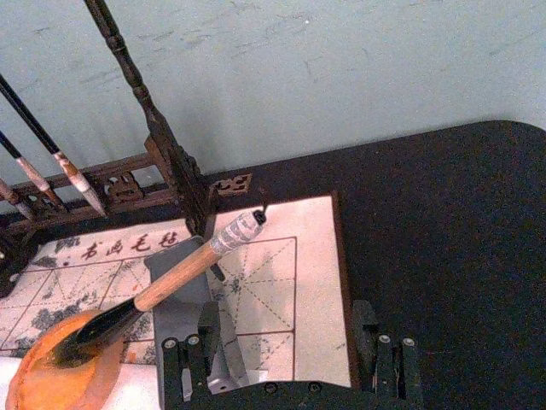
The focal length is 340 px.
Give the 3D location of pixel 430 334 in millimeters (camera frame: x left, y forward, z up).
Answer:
(-110, 230, -89)

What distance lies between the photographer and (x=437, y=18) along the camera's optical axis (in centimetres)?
32.5

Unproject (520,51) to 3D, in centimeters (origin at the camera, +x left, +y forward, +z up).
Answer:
(-25.5, 34.0, 15.7)

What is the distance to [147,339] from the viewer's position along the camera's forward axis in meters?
0.290

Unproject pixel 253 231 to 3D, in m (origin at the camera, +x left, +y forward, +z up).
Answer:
(0.009, 0.180, -0.014)

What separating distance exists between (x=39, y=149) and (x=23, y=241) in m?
0.131

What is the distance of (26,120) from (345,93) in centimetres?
31.3

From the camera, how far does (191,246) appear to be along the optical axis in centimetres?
26.8

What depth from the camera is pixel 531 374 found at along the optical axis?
0.646 ft

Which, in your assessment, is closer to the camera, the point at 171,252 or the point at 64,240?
the point at 171,252

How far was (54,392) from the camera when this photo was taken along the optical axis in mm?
251

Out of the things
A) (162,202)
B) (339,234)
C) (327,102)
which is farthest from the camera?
(327,102)

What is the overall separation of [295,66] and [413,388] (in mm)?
331

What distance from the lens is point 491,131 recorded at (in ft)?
1.216

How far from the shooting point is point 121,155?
1.508 feet

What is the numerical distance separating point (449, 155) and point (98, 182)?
36.9 centimetres

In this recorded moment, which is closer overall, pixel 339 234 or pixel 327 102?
pixel 339 234

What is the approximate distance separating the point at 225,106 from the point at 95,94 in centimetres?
15.8

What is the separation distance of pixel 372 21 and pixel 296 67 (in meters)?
0.087

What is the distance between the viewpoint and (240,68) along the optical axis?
371mm

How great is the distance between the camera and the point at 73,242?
1.398 feet

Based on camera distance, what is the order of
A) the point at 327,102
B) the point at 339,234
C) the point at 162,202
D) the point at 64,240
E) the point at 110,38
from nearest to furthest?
the point at 110,38 < the point at 339,234 < the point at 162,202 < the point at 327,102 < the point at 64,240

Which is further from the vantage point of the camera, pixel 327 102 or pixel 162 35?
pixel 327 102
